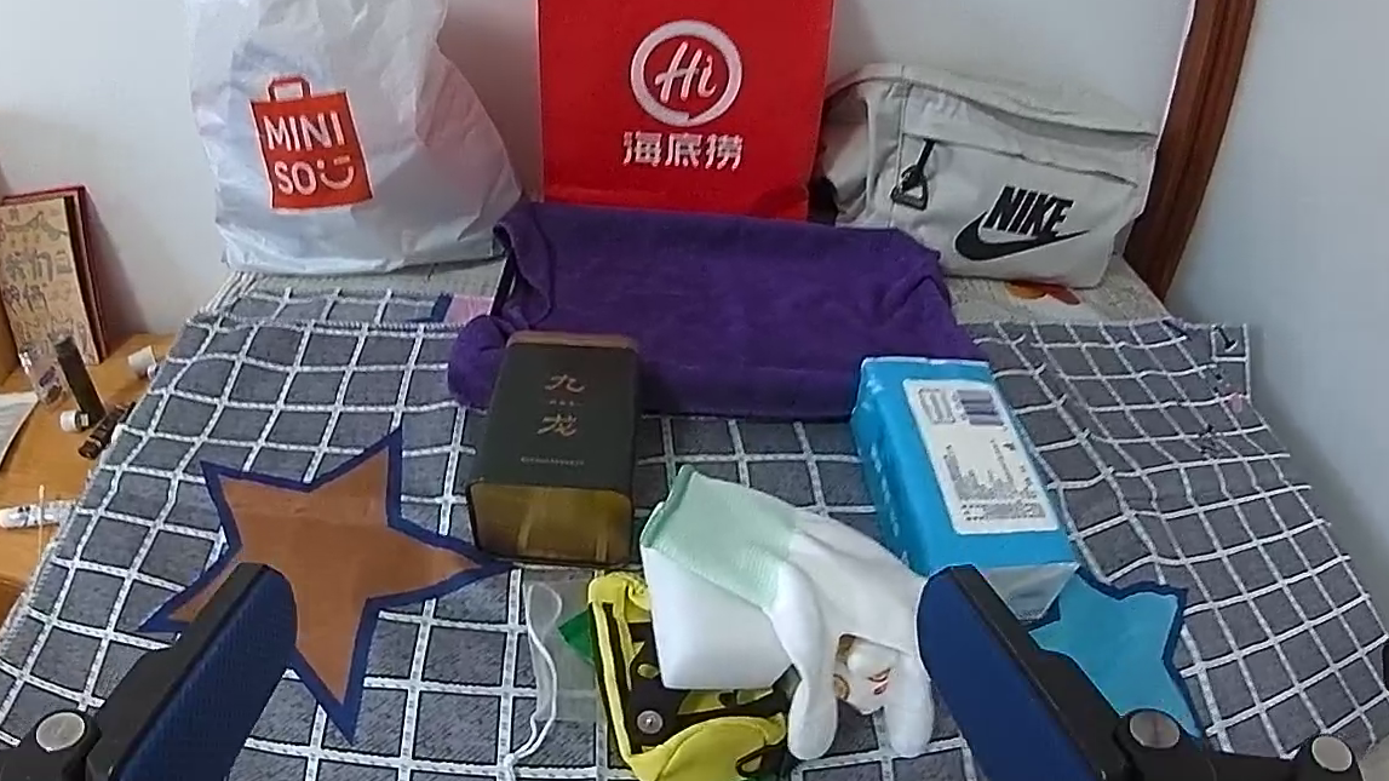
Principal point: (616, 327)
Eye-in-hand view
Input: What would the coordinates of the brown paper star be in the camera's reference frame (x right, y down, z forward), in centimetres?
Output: (-14.9, 10.8, 37.1)
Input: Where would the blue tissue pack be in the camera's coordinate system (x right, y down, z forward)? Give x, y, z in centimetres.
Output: (18.5, 6.2, 35.8)
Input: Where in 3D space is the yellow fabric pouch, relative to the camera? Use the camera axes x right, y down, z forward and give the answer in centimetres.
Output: (3.4, 15.3, 26.8)
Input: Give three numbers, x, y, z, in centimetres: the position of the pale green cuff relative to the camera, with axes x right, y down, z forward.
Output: (4.7, 7.4, 31.1)
